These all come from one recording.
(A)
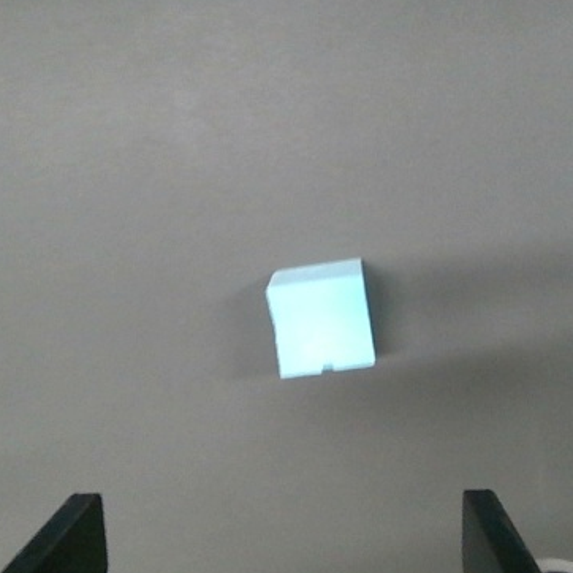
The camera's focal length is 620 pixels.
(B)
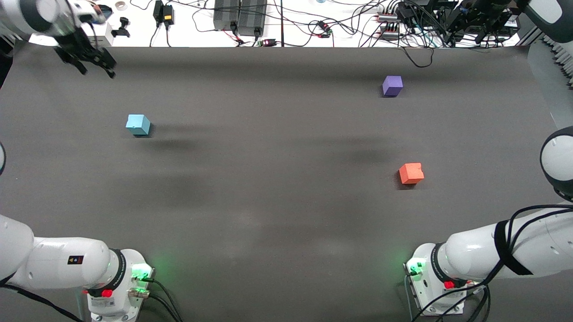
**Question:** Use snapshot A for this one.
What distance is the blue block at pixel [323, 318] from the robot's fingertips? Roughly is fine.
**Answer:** About 212 mm.

